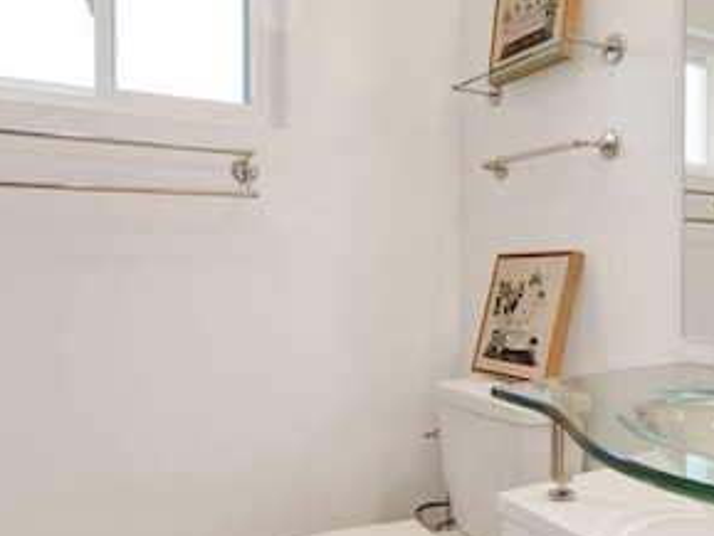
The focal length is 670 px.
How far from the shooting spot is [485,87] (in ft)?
6.06

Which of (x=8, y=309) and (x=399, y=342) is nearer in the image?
(x=8, y=309)

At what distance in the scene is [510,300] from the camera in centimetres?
168

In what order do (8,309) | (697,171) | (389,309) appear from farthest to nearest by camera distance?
(389,309), (8,309), (697,171)

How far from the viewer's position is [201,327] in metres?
1.73

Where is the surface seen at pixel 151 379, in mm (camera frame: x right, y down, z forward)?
(-461, 266, 1698)

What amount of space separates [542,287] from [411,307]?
0.46 m

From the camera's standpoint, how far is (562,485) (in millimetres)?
919

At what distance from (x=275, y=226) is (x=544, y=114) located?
74cm

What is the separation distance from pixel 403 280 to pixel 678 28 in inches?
38.9

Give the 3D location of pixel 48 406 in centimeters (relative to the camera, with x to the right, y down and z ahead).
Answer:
(-66, 31, 163)

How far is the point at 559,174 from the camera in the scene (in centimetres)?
156

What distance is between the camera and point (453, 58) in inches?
78.5

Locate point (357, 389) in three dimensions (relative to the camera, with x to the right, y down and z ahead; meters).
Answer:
(0.02, 0.34, 1.87)

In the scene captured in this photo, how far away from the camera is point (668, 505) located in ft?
2.81

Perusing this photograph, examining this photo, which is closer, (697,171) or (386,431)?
(697,171)

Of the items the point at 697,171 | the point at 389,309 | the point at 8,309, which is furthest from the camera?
the point at 389,309

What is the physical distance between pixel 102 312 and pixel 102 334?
51mm

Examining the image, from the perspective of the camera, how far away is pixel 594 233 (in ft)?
4.78

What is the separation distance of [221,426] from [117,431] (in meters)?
0.23

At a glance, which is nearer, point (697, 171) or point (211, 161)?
point (697, 171)

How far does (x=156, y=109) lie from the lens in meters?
1.81

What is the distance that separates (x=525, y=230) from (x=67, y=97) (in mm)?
1143
